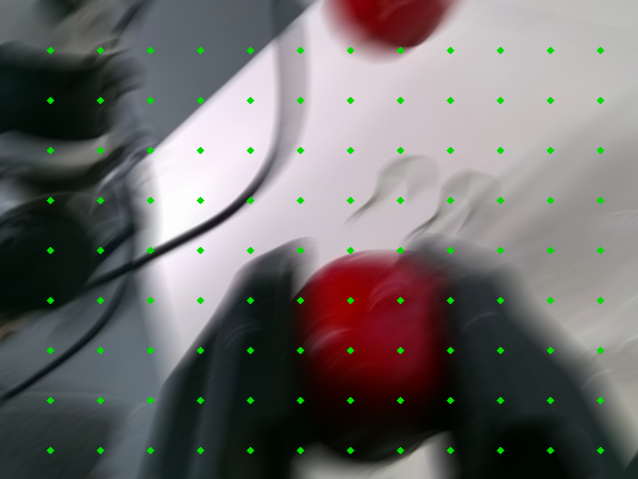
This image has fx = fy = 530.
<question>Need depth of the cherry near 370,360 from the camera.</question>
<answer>It's roughly 2.7 inches from the lens.</answer>
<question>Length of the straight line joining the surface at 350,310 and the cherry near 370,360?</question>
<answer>About 0.3 inches, straight-line.</answer>
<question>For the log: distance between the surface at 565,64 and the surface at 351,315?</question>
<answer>Straight line: 13.0 inches.</answer>
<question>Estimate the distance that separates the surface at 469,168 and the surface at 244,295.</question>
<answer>Roughly 11.2 inches in a straight line.</answer>
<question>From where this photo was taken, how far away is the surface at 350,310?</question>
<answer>Its depth is about 2.9 inches.</answer>
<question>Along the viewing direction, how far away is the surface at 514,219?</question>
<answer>Close to 11.4 inches.</answer>
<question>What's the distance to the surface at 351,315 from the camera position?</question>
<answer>It's 2.9 inches away.</answer>
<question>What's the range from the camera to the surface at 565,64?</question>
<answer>About 13.2 inches.</answer>
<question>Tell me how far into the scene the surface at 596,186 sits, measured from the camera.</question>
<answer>It's roughly 10.7 inches from the lens.</answer>
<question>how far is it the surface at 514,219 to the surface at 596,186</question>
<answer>Close to 1.7 inches.</answer>
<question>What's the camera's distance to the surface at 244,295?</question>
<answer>Roughly 2.9 inches from the viewpoint.</answer>
